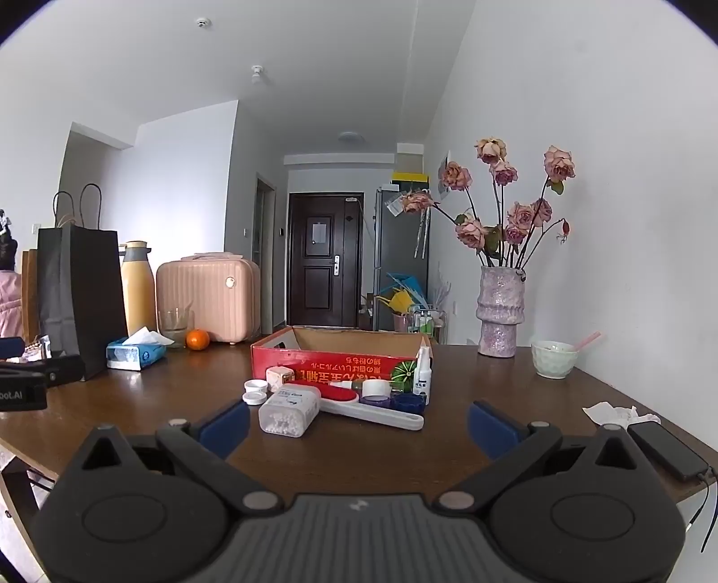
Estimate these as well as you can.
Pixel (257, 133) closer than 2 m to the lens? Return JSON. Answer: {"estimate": false}
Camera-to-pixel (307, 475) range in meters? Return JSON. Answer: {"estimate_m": 0.33}
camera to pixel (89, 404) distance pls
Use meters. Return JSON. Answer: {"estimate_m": 0.42}
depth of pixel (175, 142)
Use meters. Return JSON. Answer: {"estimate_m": 2.77}
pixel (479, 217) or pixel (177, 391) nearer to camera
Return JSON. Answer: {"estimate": "pixel (177, 391)"}
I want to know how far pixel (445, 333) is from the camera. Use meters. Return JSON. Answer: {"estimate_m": 2.46}
